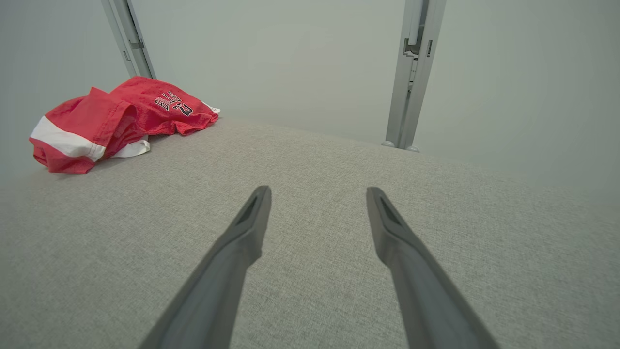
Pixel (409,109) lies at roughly 0.62 metres from the camera.
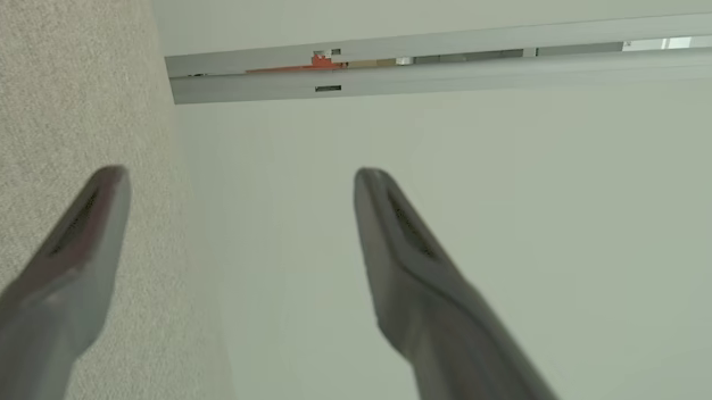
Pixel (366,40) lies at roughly 0.71 metres from the camera.
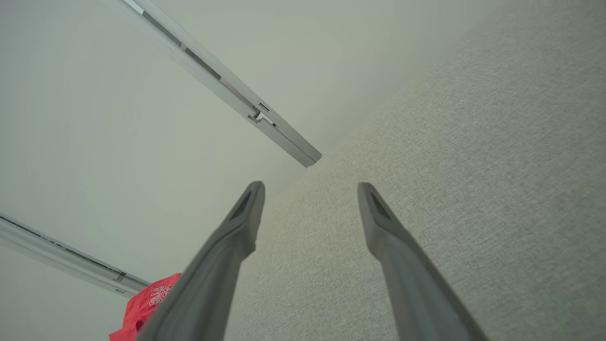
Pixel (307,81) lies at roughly 0.68 metres from the camera.
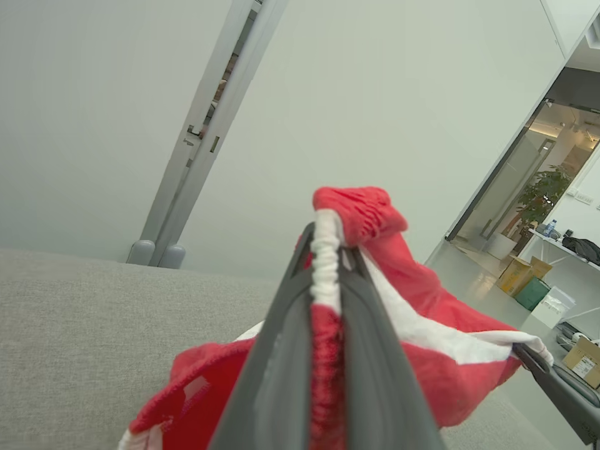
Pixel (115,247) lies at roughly 0.64 metres from the camera.
